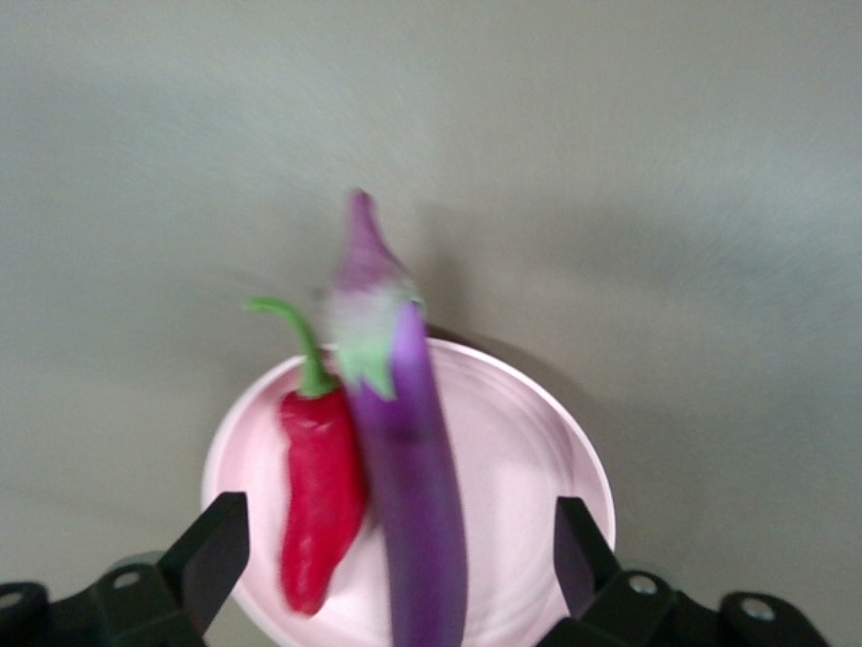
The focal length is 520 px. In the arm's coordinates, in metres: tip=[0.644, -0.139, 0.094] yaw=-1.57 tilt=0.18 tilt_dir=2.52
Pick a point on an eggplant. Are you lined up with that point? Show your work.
Eggplant: at (410, 485)
Spot straight below the gripper: (420, 461)
Gap right in the image ≈ -0.005 m
Gap up in the image ≈ -0.011 m
Image right, in the arm's axes = (cos(yaw), sin(yaw)) = (cos(-1.57), sin(-1.57)) = (0.001, -1.000)
Image up, in the arm's axes = (-sin(yaw), cos(yaw)) = (1.000, 0.001)
Move = gap right × image right + gap up × image up = -0.005 × (0.001, -1.000) + (-0.011) × (1.000, 0.001) = (-0.011, 0.005) m
Goal = tip + move = (0.644, -0.139) + (-0.011, 0.005) = (0.633, -0.134) m
Distance to move = √((-0.011)² + 0.005²) = 0.012 m
Lined up (within 0.02 m)? 0.012 < 0.02, so yes
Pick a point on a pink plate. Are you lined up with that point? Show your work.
Pink plate: at (525, 457)
Spot straight below the gripper: (420, 461)
Gap right in the image ≈ 0.044 m
Gap up in the image ≈ -0.020 m
Image right, in the arm's axes = (cos(yaw), sin(yaw)) = (cos(-1.57), sin(-1.57)) = (0.001, -1.000)
Image up, in the arm's axes = (-sin(yaw), cos(yaw)) = (1.000, 0.001)
Move = gap right × image right + gap up × image up = 0.044 × (0.001, -1.000) + (-0.020) × (1.000, 0.001) = (-0.020, -0.044) m
Goal = tip + move = (0.644, -0.139) + (-0.020, -0.044) = (0.624, -0.183) m
Distance to move = √((-0.020)² + (-0.044)²) = 0.048 m
Lined up (within 0.02 m)? 0.048 ≥ 0.02, so no
